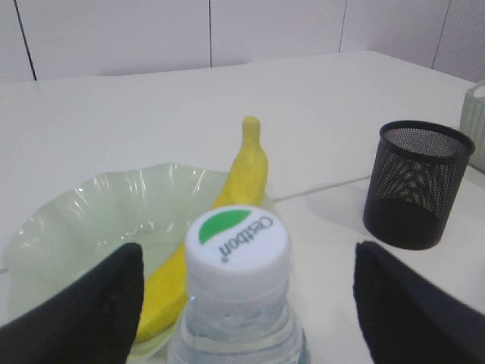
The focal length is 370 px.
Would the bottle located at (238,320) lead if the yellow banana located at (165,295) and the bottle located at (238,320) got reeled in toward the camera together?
Yes
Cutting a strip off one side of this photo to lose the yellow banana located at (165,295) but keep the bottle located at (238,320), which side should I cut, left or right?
Left
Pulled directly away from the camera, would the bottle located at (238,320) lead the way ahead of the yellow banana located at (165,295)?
No
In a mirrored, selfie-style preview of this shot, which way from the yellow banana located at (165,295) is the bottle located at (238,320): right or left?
Left
